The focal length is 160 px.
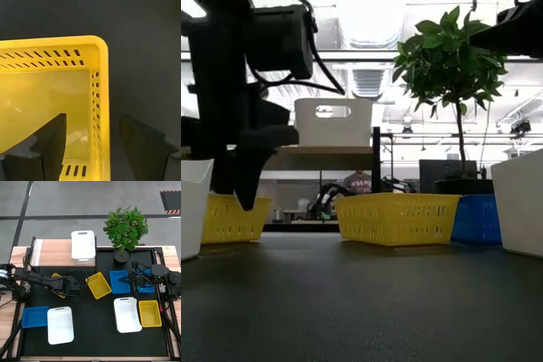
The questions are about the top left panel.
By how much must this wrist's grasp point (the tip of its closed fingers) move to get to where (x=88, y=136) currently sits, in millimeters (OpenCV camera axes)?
(-5, 26, 52)

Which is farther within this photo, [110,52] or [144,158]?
[110,52]

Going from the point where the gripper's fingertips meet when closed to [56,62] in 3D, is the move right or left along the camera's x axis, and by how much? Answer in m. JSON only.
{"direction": "left", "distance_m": 0.031}

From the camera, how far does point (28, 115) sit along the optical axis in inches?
6.50

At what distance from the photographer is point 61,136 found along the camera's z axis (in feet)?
0.279

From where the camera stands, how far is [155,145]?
0.068 metres

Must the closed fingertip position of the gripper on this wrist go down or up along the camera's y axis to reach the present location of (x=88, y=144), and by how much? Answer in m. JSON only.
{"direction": "down", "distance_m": 0.034}

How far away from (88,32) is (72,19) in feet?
0.066

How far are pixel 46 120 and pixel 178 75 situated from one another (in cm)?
13.3

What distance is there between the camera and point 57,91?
0.162 m

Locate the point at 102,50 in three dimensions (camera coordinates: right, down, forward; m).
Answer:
(0.007, -0.025, 0.101)

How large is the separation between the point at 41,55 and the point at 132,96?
0.300ft

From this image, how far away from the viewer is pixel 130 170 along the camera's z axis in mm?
162

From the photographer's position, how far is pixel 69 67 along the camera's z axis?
14.8 cm

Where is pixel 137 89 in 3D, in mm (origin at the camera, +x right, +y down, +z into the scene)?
(44, -1, 157)

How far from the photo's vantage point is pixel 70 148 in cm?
16.4

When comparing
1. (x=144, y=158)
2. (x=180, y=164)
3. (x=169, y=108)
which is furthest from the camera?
(x=169, y=108)

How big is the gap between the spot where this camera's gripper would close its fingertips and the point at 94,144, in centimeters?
4.5

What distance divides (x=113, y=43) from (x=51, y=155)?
0.121 m

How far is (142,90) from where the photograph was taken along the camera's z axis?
6.19 inches

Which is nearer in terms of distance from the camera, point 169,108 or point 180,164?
point 180,164

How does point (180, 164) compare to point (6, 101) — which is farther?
point (6, 101)

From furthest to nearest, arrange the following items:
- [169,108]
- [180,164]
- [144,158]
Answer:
[169,108] > [144,158] > [180,164]

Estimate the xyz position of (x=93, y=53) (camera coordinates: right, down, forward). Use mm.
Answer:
(2, -26, 116)

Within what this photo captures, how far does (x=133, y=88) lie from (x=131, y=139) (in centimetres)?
7.8

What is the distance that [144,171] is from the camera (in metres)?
0.076
